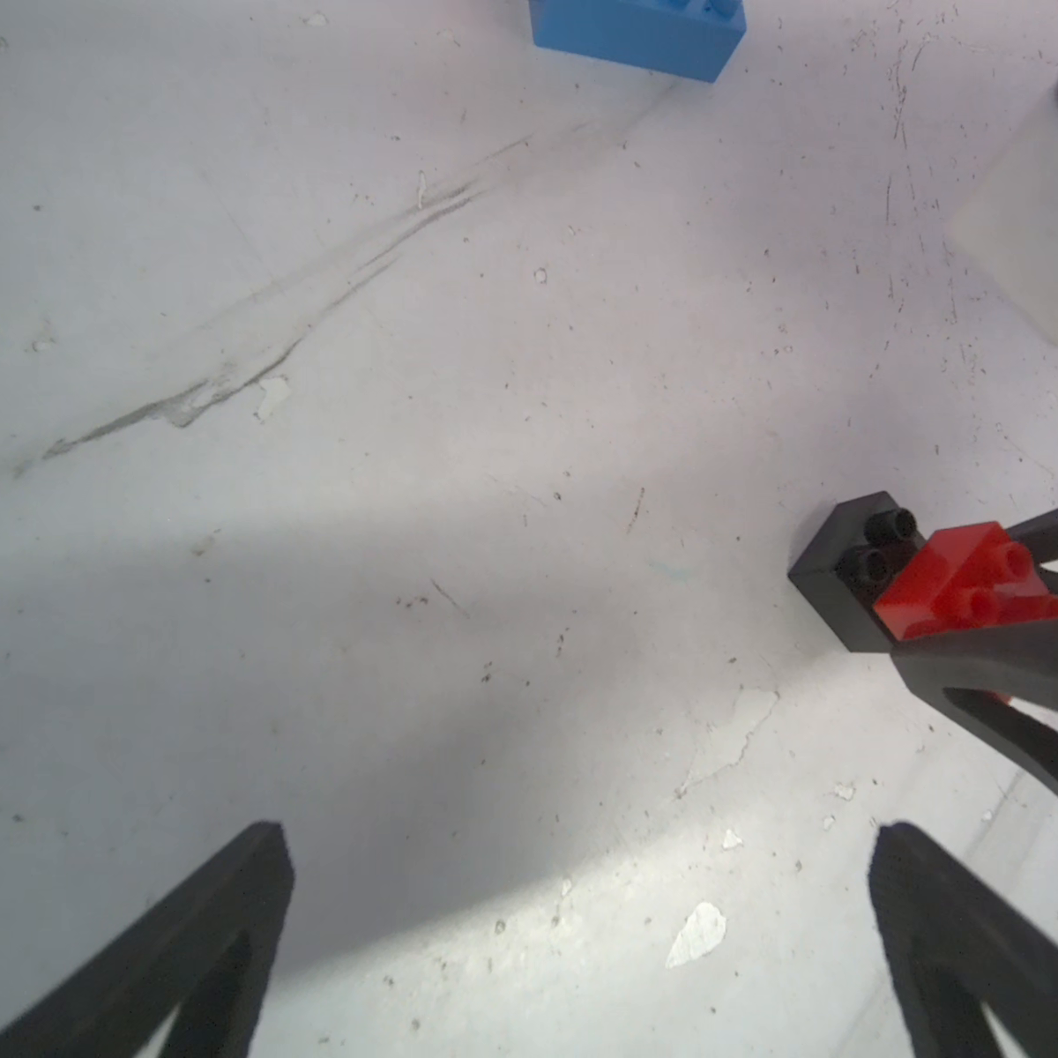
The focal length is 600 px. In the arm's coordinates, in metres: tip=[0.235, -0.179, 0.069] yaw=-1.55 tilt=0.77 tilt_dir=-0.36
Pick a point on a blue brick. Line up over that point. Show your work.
Blue brick: at (681, 38)
Going straight down, the gripper lands at: (518, 795)
Offset right in the picture ≈ 0.041 m
Offset up in the picture ≈ 0.204 m
Picture right, in the arm's axes = (cos(yaw), sin(yaw)) = (cos(-1.55), sin(-1.55)) = (0.021, -1.000)
Picture up, in the arm's axes = (-sin(yaw), cos(yaw)) = (1.000, 0.021)
Move = offset right × picture right + offset up × picture up = 0.041 × (0.021, -1.000) + 0.204 × (1.000, 0.021) = (0.205, -0.037) m
New position = tip + move = (0.235, -0.179) + (0.205, -0.037) = (0.440, -0.216) m
Distance to move = √(0.205² + (-0.037)²) = 0.208 m
Lined up before moving (within 0.02 m)? 0.208 ≥ 0.02, so no
